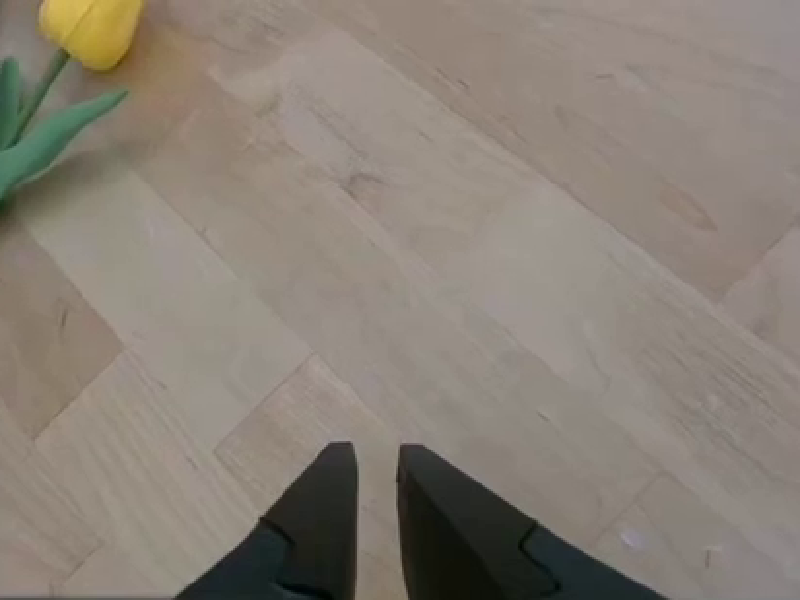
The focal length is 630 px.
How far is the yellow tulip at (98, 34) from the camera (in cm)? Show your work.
True span: about 3.3 cm
Edges: (45, 34), (133, 34)
Span in the image = 133 - 45 = 88 px
Depth = focal length * true span / span in the image = 630 * 3.3 / 88 = 23.6 cm
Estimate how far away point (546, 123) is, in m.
0.212
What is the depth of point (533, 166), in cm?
21.0
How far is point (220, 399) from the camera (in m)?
0.214
